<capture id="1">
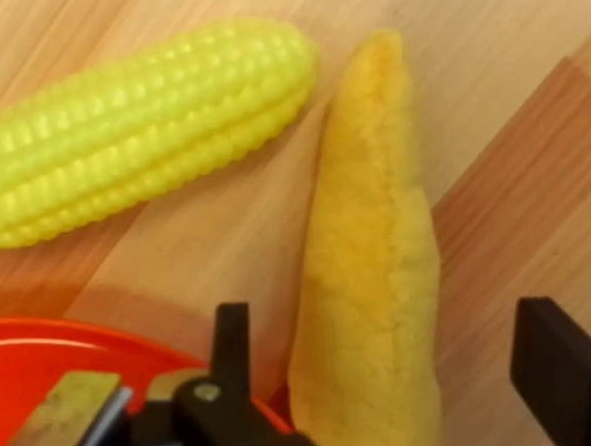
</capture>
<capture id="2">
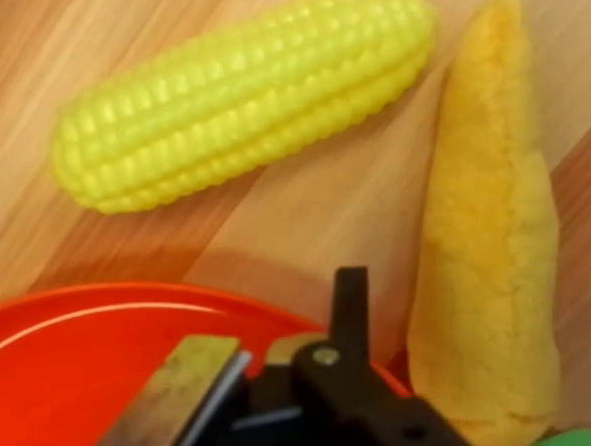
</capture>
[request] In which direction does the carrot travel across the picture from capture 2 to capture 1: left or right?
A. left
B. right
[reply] A. left
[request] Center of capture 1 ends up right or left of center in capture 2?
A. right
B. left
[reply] A. right
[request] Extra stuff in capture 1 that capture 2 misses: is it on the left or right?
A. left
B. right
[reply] B. right
